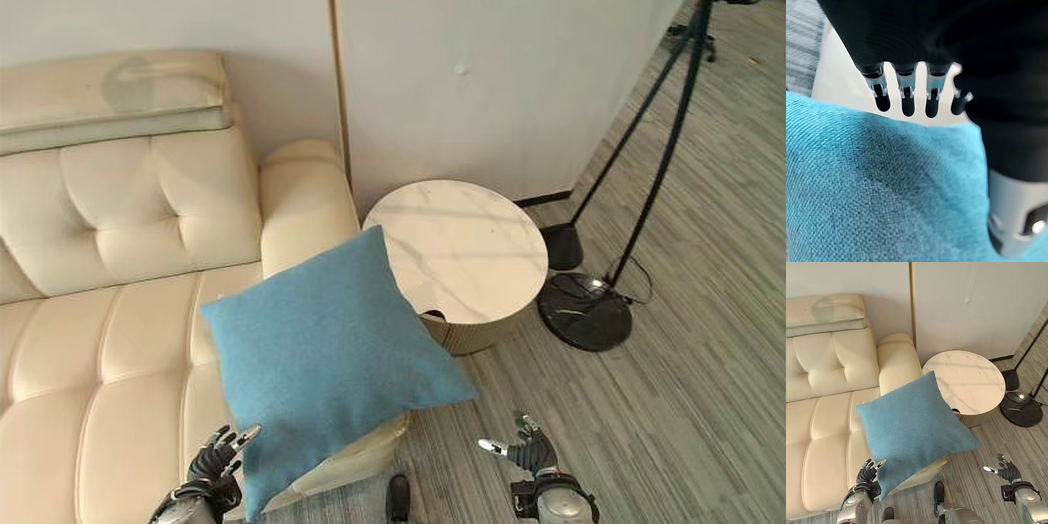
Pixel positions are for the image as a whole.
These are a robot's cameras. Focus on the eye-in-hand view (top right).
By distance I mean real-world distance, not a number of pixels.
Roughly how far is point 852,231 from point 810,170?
0.160ft

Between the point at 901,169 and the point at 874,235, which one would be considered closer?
the point at 874,235

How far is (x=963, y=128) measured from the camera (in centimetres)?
17.5

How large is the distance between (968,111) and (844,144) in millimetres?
100

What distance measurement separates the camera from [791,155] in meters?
0.123

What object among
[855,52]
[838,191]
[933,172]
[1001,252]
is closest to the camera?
[1001,252]

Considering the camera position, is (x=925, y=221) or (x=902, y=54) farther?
(x=925, y=221)

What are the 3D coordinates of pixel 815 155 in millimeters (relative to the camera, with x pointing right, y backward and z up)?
(-68, -122, -17)

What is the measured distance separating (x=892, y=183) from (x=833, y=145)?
0.049 metres

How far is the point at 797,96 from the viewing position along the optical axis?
14.5 centimetres

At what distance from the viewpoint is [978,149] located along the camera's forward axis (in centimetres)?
16.3

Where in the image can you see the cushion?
(865, 186)

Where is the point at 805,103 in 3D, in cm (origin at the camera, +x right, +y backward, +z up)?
(-8.4, -14.1, 2.0)

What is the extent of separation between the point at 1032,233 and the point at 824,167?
122 millimetres

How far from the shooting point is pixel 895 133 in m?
0.147

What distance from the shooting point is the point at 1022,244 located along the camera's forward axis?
0.062 metres

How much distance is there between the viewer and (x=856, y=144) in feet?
0.439

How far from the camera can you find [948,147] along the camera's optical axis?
157 millimetres
